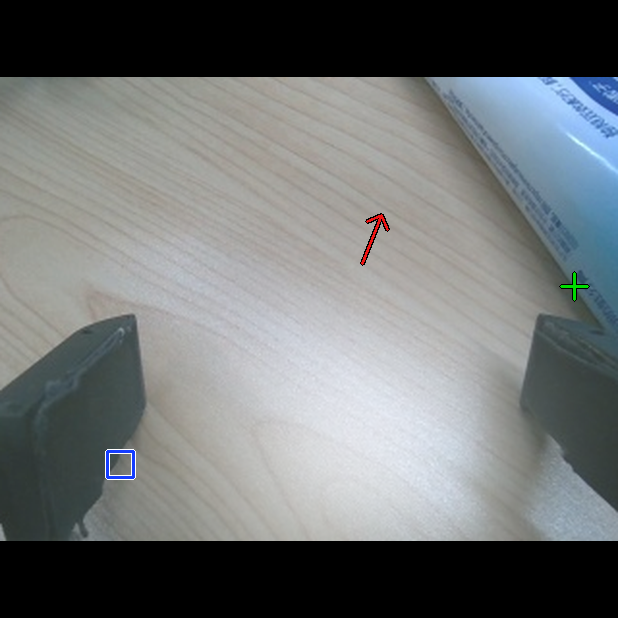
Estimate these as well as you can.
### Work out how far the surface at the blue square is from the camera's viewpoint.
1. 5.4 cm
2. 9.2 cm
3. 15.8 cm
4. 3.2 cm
2.

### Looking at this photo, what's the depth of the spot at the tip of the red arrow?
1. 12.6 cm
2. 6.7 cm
1.

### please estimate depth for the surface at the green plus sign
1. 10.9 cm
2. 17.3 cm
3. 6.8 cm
1.

